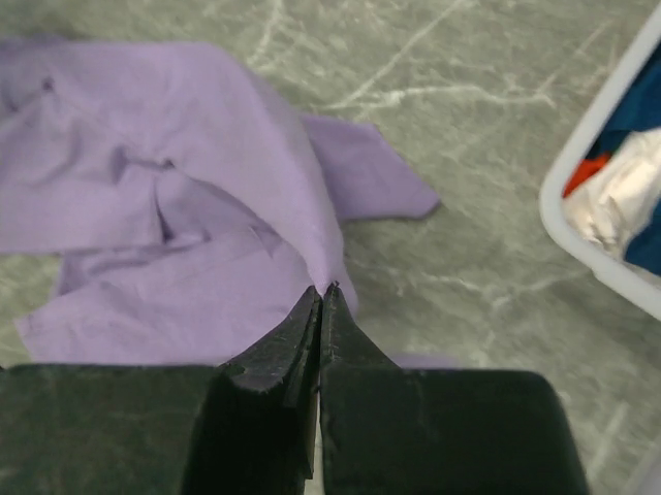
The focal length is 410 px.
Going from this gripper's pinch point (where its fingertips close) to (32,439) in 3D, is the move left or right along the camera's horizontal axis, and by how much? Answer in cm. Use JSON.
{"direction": "left", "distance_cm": 1.8}

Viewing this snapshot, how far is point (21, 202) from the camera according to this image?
39.2cm

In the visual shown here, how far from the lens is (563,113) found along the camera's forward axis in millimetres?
379

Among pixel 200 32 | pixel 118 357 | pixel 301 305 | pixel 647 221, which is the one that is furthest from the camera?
pixel 200 32

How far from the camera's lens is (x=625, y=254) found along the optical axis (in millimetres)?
327

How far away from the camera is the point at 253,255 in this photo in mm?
371

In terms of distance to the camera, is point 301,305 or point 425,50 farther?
point 425,50

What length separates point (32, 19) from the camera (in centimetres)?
41.6

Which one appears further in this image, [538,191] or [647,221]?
[538,191]

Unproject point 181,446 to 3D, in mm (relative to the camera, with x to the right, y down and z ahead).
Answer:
(-12, 15, 30)

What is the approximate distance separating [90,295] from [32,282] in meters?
0.072

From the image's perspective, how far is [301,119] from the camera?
39.1cm

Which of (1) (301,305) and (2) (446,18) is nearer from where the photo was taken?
(1) (301,305)

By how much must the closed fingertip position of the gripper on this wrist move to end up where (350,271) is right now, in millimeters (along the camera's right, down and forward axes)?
(16, 6, 230)

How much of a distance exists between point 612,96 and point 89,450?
1.113 feet

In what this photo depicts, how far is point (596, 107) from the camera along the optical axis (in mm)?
273

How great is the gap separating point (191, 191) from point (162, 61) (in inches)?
4.66

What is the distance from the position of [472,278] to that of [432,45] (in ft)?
0.745

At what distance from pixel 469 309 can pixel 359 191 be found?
14.9 centimetres

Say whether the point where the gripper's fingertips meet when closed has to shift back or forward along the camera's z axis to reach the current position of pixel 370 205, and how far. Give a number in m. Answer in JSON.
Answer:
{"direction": "forward", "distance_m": 0.233}

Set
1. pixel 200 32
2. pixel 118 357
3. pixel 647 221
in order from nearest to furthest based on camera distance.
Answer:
pixel 647 221 → pixel 118 357 → pixel 200 32

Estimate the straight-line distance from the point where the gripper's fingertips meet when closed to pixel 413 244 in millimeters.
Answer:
242

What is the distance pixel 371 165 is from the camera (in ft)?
1.263

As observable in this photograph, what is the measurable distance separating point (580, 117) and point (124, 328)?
18.45 inches

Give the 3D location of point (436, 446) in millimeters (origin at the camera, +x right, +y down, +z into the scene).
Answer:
(7, 15, 30)

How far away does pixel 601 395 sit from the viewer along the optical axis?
0.361m

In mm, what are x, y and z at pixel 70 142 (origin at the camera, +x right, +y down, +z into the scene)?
(-253, -97, 380)
